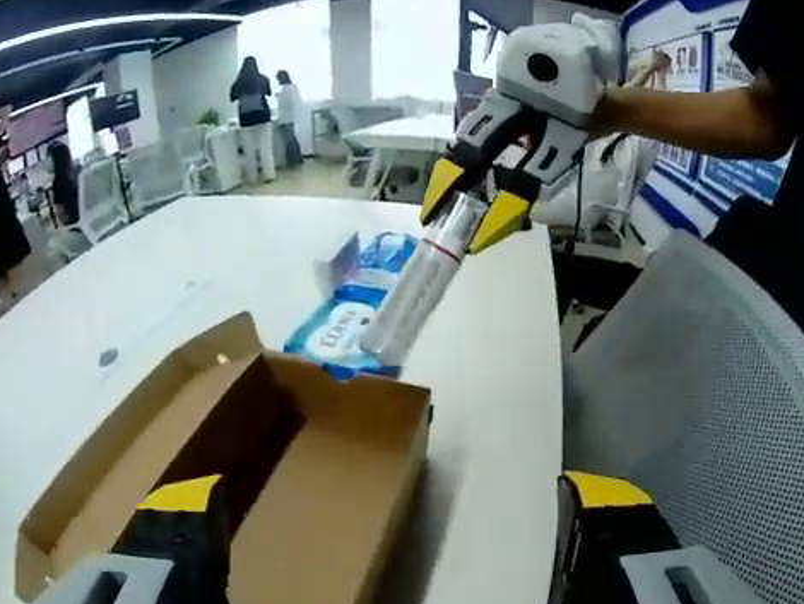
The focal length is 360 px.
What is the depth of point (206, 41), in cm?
406.1
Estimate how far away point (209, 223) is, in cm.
82.1
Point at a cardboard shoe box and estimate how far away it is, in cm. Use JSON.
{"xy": [324, 454], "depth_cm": 31.5}
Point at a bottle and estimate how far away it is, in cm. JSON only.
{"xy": [423, 283], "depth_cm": 22.2}
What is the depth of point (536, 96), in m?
0.208
